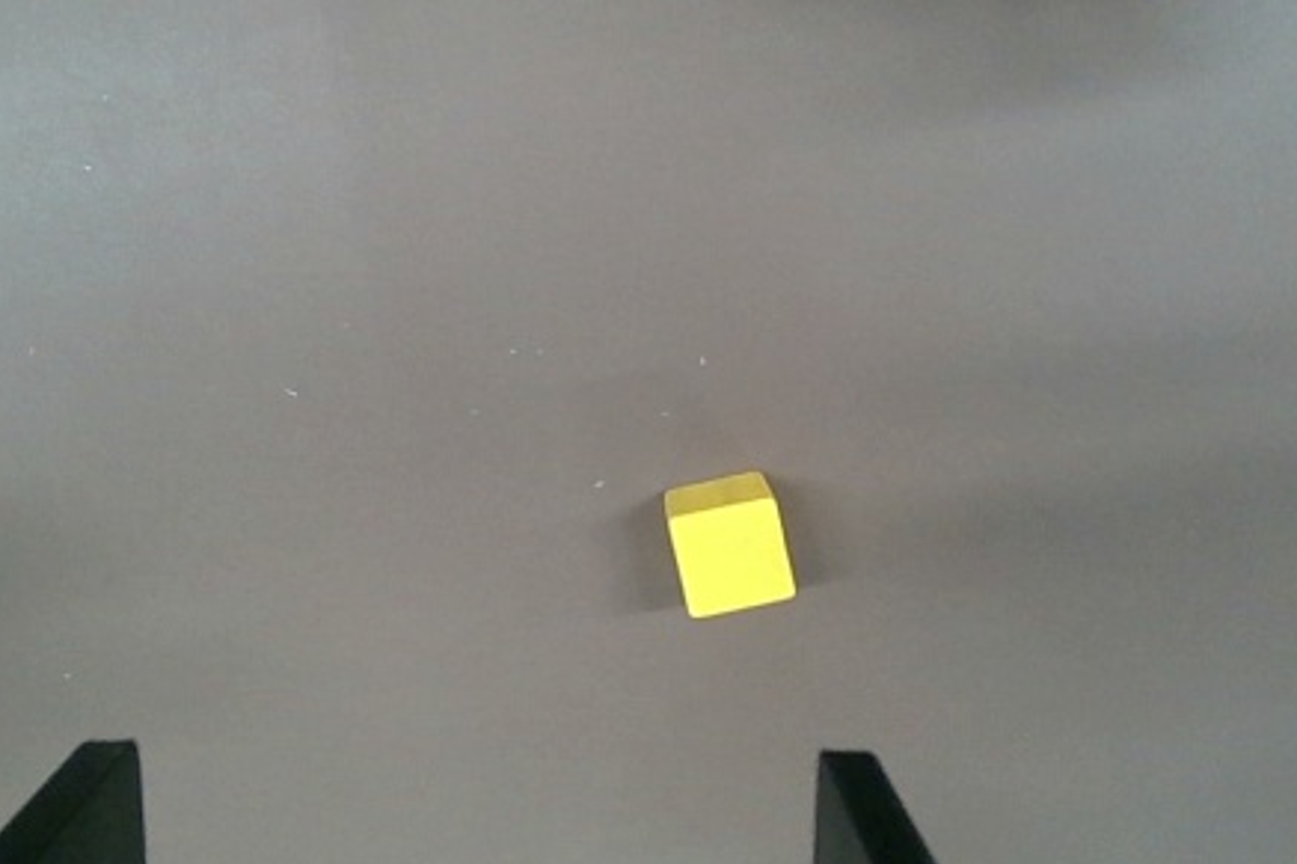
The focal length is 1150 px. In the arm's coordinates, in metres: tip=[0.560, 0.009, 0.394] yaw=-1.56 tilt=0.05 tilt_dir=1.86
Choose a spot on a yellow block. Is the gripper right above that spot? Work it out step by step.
Yellow block: at (725, 521)
Spot straight below the gripper: (574, 377)
Error right in the image ≈ 0.068 m
Error up in the image ≈ -0.059 m
Image right, in the arm's axes = (cos(yaw), sin(yaw)) = (cos(-1.56), sin(-1.56)) = (0.011, -1.000)
Image up, in the arm's axes = (-sin(yaw), cos(yaw)) = (1.000, 0.011)
Move = error right × image right + error up × image up = 0.068 × (0.011, -1.000) + (-0.059) × (1.000, 0.011) = (-0.058, -0.069) m
Goal = tip + move = (0.560, 0.009) + (-0.058, -0.069) = (0.502, -0.060) m
Distance to move = √((-0.058)² + (-0.069)²) = 0.090 m
Lined up (within 0.02 m)? 0.090 ≥ 0.02, so no
